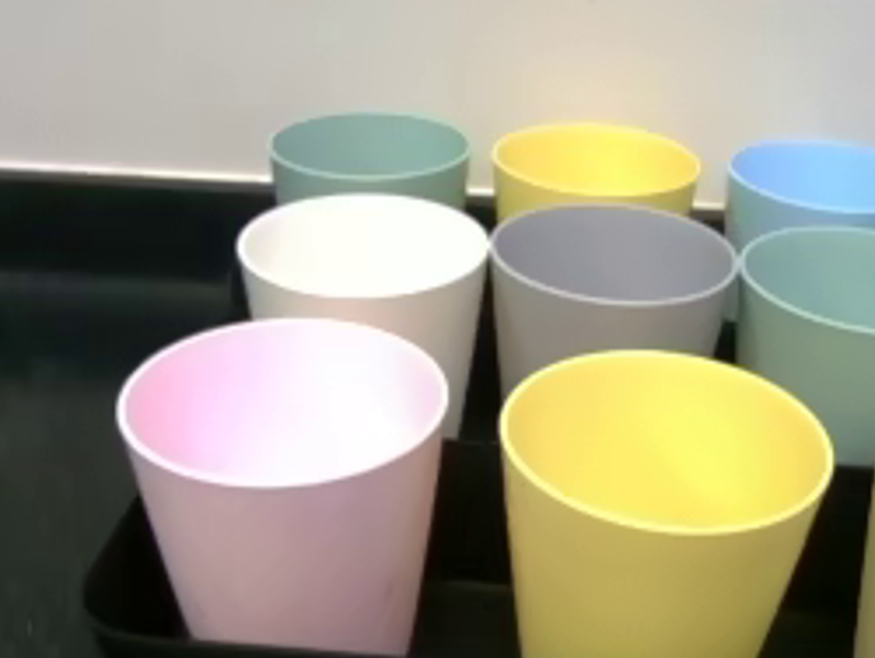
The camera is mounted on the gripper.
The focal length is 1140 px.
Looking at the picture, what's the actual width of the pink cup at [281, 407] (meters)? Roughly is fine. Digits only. 0.07
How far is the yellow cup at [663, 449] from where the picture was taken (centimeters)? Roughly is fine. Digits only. 30
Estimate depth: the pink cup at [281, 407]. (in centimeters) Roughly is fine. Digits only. 30
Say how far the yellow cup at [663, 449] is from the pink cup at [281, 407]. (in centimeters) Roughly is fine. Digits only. 10
